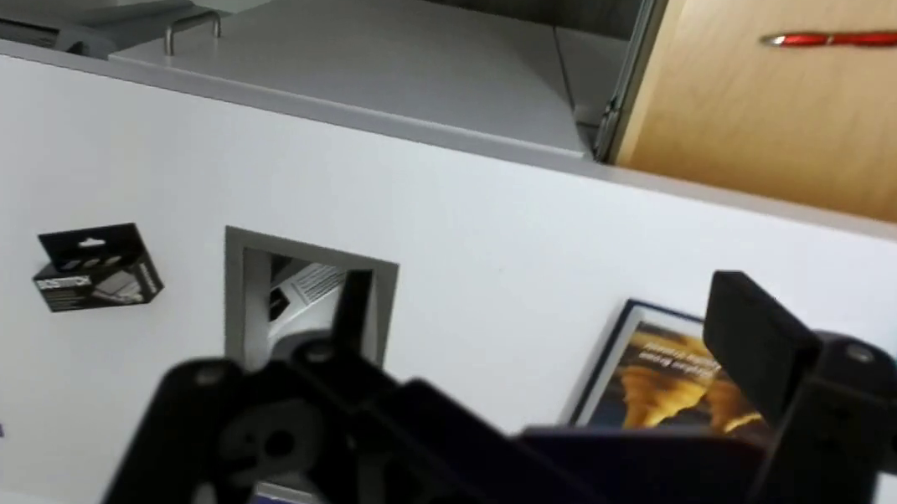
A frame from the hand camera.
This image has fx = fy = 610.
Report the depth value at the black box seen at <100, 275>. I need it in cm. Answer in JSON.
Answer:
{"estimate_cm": 57.8}
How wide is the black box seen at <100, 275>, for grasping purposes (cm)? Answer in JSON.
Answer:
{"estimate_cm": 7.6}
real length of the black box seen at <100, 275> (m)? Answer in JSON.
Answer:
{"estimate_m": 0.109}
